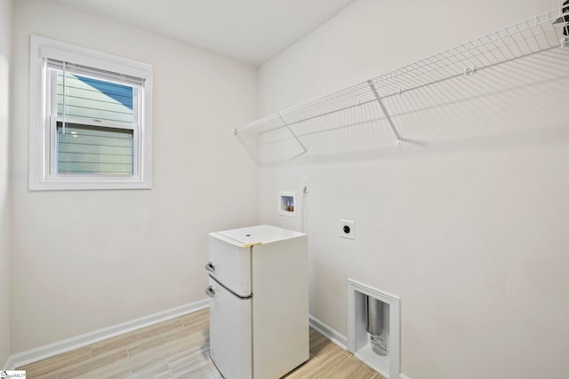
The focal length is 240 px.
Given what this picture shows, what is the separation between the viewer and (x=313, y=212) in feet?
6.72

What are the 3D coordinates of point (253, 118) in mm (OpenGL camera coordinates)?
(-345, 800, -2711)

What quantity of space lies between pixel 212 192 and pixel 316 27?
175 centimetres

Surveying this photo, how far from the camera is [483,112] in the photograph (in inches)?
45.0

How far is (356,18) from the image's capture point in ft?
5.55

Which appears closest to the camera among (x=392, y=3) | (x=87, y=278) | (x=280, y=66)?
(x=392, y=3)

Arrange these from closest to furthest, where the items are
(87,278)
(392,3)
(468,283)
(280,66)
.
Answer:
(468,283)
(392,3)
(87,278)
(280,66)

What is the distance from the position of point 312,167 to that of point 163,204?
1371mm

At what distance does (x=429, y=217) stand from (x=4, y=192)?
8.35 feet

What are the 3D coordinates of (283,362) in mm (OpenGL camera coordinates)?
(-8, -1092, -1519)

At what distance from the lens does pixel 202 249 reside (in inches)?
93.6

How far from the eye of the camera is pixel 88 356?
5.61ft

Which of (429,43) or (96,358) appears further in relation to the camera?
(96,358)

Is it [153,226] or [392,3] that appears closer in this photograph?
[392,3]

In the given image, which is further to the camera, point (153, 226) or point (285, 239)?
point (153, 226)

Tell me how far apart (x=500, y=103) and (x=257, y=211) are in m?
2.20

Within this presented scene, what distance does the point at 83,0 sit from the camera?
1705mm

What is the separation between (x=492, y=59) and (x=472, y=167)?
1.64ft

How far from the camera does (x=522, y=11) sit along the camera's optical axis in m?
1.03

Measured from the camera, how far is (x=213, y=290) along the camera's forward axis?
1604mm

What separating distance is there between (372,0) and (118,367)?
9.72 feet

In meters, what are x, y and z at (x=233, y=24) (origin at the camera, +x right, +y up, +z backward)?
(-0.42, 1.35, -1.97)

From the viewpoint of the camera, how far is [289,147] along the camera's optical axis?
90.0 inches
